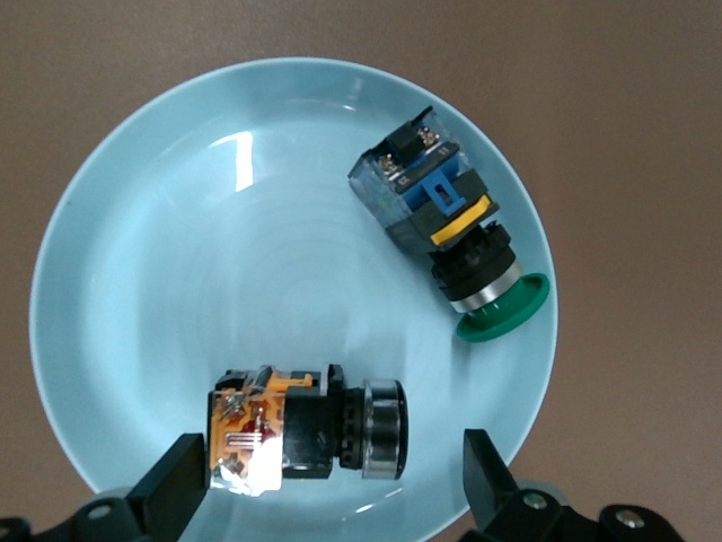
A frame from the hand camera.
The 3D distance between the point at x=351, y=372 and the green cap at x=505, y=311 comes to 64 mm.
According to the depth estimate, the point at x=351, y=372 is 175 mm from the camera.
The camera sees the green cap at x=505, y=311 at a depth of 155 mm.
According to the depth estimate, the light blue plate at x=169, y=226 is 163 mm from the camera.
